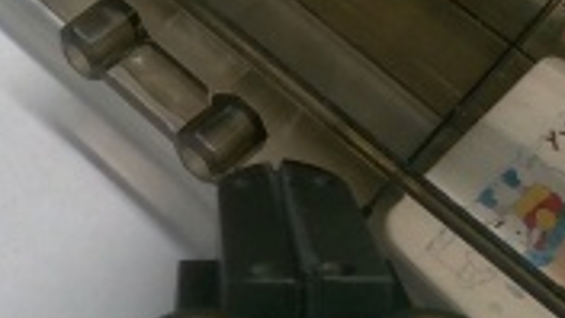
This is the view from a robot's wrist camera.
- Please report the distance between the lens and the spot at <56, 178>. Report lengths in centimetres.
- About 11.5 centimetres
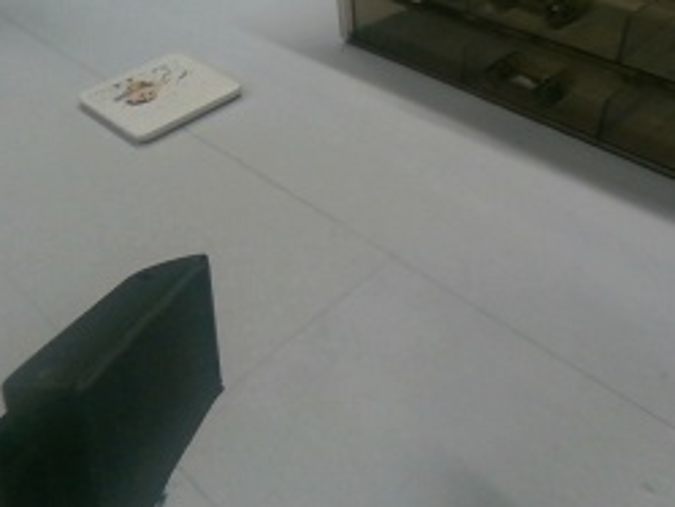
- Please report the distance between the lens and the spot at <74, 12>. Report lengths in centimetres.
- About 38.0 centimetres
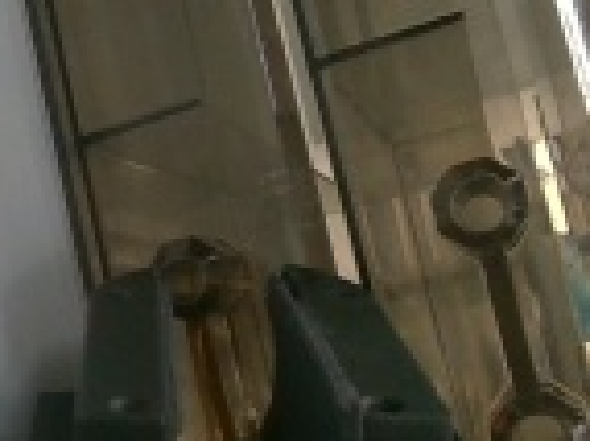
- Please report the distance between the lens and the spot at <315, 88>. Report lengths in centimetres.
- About 11.5 centimetres
